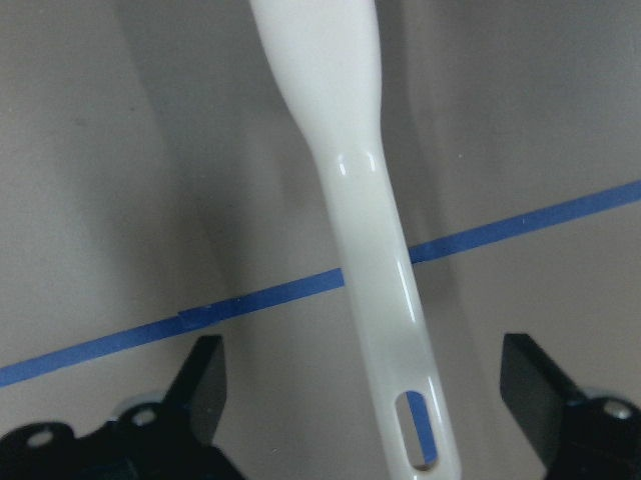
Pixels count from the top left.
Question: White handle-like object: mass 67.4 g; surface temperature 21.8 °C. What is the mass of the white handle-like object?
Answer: Its mass is 67.4 g.

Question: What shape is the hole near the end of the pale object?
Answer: The hole is an elongated oval.

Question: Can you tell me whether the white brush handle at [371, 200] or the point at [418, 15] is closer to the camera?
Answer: The white brush handle at [371, 200]

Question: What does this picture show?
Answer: A long white plastic handle-like object lies across a strip of blue tape on a grey surface, with dark gripper fingers at the lower corners.

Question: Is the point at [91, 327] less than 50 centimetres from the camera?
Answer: Yes

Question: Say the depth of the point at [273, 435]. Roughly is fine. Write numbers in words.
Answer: Twenty-six centimetres

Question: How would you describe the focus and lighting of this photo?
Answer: Slightly soft focus, dim and even lighting

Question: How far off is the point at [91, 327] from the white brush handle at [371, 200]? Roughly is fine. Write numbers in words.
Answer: Sixteen centimetres

